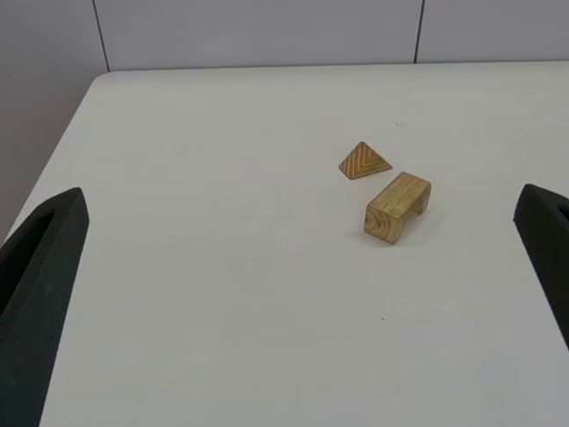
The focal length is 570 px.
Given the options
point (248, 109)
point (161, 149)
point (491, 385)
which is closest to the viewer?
point (491, 385)

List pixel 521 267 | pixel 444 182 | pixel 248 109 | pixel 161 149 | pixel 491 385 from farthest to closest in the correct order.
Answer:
pixel 248 109, pixel 161 149, pixel 444 182, pixel 521 267, pixel 491 385

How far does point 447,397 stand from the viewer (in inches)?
14.33

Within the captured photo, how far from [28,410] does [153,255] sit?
38.9 cm

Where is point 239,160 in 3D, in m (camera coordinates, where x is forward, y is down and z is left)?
(0.574, -0.053, 0.045)

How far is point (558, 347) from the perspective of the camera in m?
0.394

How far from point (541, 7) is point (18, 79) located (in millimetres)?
671

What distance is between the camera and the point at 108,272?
0.450 metres

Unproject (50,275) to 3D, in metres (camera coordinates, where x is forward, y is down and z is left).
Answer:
(0.097, 0.011, 0.041)

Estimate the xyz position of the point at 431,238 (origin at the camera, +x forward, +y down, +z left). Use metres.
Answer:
(0.482, 0.021, -0.123)

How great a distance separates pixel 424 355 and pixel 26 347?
34.1cm

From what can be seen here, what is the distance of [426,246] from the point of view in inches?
18.67

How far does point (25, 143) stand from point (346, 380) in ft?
2.117

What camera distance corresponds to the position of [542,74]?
71.8 cm

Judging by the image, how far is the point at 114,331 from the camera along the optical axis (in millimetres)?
405

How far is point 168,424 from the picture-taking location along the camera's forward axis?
0.347 m

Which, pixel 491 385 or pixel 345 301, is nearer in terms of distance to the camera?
pixel 491 385

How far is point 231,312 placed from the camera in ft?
1.373

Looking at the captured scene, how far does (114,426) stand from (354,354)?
163 millimetres

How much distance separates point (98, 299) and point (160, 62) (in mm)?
403

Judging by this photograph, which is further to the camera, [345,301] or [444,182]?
[444,182]

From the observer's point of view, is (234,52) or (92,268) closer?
(92,268)

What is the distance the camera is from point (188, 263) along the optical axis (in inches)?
18.07
